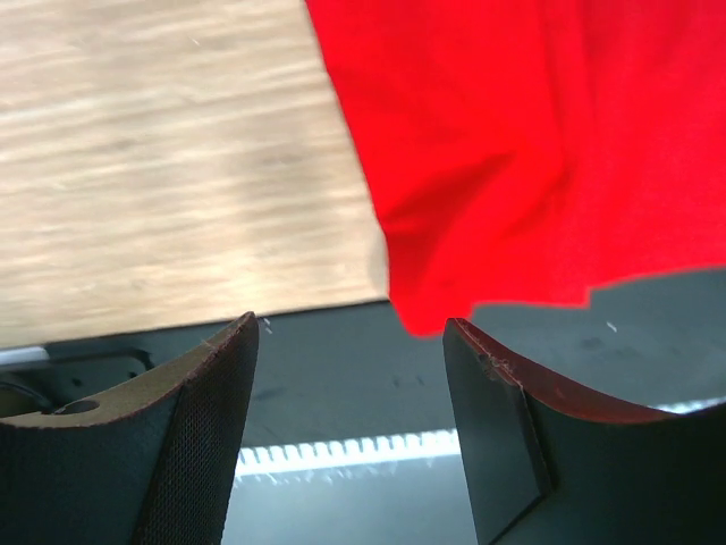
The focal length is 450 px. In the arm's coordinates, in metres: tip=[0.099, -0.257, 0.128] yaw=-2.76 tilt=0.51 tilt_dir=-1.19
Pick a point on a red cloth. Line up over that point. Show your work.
Red cloth: at (540, 139)
Where the gripper would land: (355, 232)
Offset right in the image ≈ 0.098 m
Offset up in the image ≈ 0.053 m
Image right, in the arm's axes = (cos(yaw), sin(yaw)) = (cos(-2.76), sin(-2.76)) = (-0.928, -0.372)
Image up, in the arm's axes = (-sin(yaw), cos(yaw)) = (0.372, -0.928)
Move = offset right · image right + offset up · image up = 0.098 · (-0.928, -0.372) + 0.053 · (0.372, -0.928) = (-0.071, -0.086) m
Target = tip + move = (0.099, -0.257) + (-0.071, -0.086) = (0.028, -0.343) m
Distance to move = √((-0.071)² + (-0.086)²) = 0.112 m
Lined up already (within 0.02 m)? 0.112 ≥ 0.02, so no
